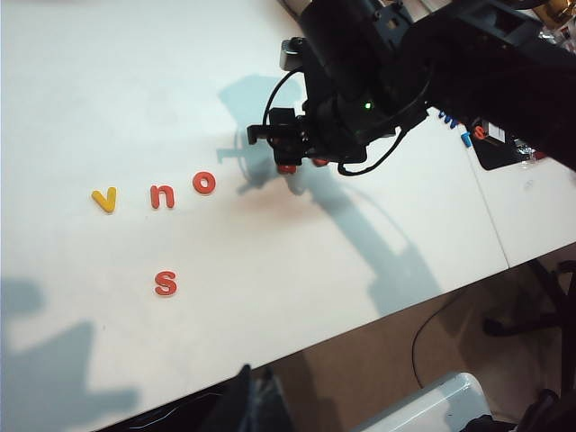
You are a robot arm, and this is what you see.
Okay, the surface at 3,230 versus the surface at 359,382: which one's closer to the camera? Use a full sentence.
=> Out of the surface at 3,230 and the surface at 359,382, closest to the camera is the surface at 3,230.
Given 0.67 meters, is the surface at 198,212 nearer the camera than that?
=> Yes
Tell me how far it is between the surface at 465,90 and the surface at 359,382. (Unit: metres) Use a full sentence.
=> Measured point to point, the surface at 465,90 and the surface at 359,382 are 1.189 meters apart.
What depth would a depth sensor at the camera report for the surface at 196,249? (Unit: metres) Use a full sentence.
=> The camera is separated from the surface at 196,249 by 0.433 meters.
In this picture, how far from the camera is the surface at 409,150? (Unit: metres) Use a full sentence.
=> The distance from the camera to the surface at 409,150 comes out to 0.613 meters.
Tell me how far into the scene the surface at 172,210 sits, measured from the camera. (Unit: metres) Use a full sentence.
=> In camera coordinates, the surface at 172,210 has a depth of 0.433 meters.
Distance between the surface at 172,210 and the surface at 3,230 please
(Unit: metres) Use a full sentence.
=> The Euclidean distance from the surface at 172,210 to the surface at 3,230 measures 0.148 meters.
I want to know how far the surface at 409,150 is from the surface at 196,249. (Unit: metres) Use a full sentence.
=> As the crow flies, the surface at 409,150 to the surface at 196,249 is 0.355 meters.
